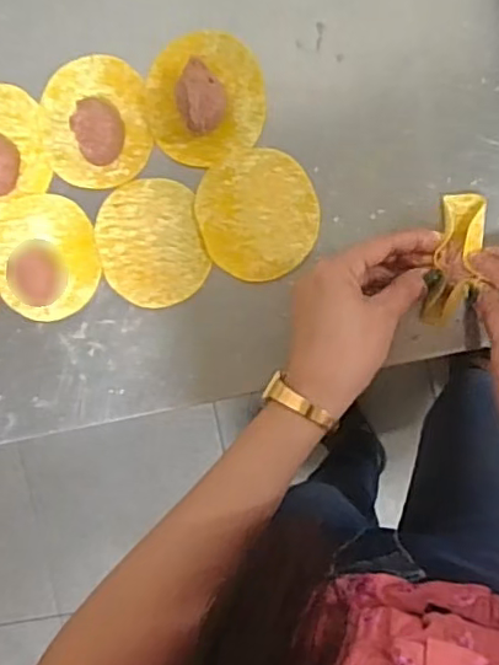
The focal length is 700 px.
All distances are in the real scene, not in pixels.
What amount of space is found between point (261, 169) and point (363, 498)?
0.548 meters

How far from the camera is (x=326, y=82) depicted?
0.457 meters

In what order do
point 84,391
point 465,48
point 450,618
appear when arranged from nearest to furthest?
1. point 450,618
2. point 465,48
3. point 84,391

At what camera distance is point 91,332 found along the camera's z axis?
1.599ft

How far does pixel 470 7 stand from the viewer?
443 millimetres

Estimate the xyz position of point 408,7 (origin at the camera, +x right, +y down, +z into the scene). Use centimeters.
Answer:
(10.0, -20.3, 44.7)

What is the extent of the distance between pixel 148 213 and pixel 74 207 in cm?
5.1

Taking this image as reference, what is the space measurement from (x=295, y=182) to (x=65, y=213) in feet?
0.518

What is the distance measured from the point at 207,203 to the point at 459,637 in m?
0.301

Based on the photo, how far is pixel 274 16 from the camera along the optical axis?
460 mm

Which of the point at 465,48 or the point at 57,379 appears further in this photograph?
the point at 57,379

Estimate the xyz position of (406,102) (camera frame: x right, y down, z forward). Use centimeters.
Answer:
(10.0, -14.6, 45.1)

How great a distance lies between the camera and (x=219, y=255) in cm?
47.3

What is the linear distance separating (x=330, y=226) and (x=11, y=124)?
0.229 m

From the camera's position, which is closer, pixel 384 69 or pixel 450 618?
pixel 450 618

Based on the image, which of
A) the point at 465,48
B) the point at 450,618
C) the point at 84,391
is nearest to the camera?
the point at 450,618

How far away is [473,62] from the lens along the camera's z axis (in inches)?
17.56

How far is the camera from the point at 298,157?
46.0cm

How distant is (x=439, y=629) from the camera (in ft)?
1.106

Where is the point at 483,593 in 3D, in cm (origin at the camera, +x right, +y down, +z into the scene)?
(13.4, 15.0, 39.4)

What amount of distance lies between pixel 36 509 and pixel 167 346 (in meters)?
0.977

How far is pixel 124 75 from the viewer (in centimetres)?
47.0

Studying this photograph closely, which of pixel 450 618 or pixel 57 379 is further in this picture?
pixel 57 379
